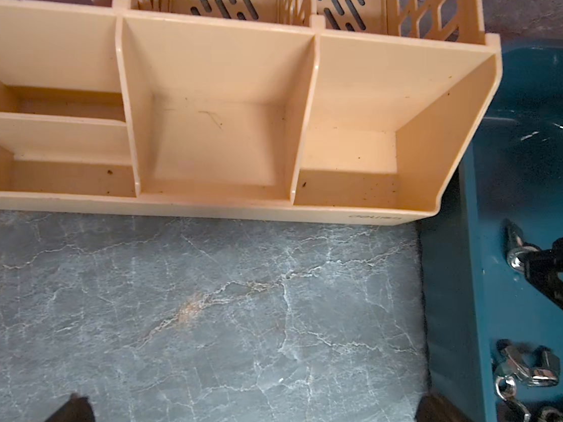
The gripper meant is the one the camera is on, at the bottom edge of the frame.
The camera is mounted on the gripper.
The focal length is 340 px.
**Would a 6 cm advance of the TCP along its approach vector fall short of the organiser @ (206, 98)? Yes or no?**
Yes

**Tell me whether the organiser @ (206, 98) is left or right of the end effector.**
left

